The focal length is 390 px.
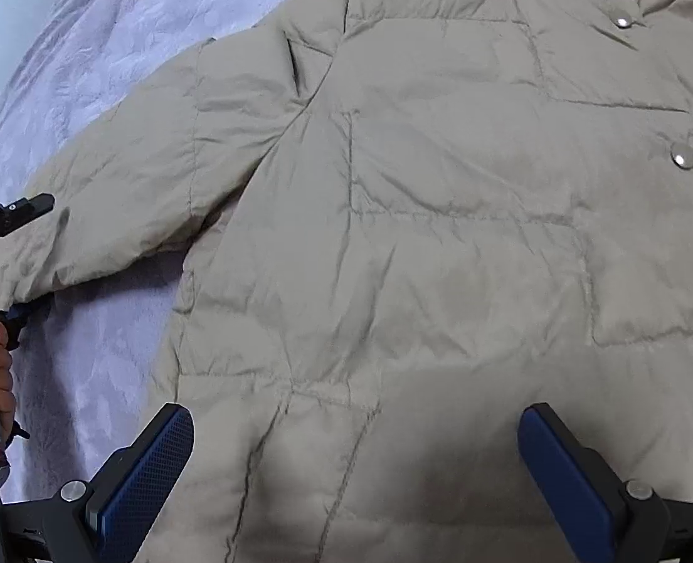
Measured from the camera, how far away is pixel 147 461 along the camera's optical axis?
0.259 ft

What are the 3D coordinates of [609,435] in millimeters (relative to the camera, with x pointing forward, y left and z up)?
(96, -84, -48)

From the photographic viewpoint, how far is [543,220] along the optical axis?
5.66 inches

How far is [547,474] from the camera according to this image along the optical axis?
8.1cm

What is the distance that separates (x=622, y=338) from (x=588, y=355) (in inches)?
0.66

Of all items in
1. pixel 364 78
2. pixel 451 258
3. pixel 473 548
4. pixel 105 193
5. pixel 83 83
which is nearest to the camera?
pixel 473 548

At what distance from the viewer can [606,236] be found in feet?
0.435

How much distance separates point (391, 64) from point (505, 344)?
147 millimetres

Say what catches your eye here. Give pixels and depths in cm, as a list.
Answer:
- lilac bedspread (126, 21): 35.6 cm
- beige quilted jacket (490, 247): 14.6 cm

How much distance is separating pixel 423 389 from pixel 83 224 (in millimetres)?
234

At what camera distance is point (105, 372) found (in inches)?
8.47

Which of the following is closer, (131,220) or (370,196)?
(370,196)

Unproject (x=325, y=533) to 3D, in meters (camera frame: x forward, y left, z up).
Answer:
(0.123, 0.008, -0.094)

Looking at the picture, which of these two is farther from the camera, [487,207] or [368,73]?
[368,73]

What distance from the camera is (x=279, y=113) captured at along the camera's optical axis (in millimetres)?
185

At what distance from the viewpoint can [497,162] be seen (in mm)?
155

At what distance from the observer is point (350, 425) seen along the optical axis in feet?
0.458

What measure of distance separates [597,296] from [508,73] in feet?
0.390
